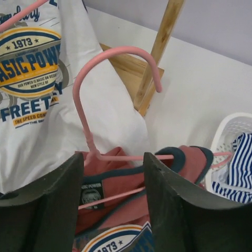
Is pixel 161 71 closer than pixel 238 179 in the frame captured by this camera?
No

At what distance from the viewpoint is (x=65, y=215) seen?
9.2 cm

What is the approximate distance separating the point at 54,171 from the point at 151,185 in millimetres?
53

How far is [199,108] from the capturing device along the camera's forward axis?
0.56 meters

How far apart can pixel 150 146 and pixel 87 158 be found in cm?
15.7

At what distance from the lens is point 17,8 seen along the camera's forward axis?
0.34 meters

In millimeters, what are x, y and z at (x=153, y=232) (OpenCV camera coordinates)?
(15, 56, 107)

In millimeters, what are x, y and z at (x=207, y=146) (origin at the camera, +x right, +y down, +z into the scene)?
(200, 51, 513)

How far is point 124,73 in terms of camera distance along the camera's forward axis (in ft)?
1.84

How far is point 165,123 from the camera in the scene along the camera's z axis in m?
0.53

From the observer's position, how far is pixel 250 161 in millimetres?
472

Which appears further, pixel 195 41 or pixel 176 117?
pixel 195 41

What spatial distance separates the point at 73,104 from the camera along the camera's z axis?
17.71 inches

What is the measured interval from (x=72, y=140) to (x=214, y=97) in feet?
1.33

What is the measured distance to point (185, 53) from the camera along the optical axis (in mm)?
638

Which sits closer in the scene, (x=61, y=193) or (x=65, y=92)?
(x=61, y=193)

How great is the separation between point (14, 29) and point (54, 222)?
38.7cm
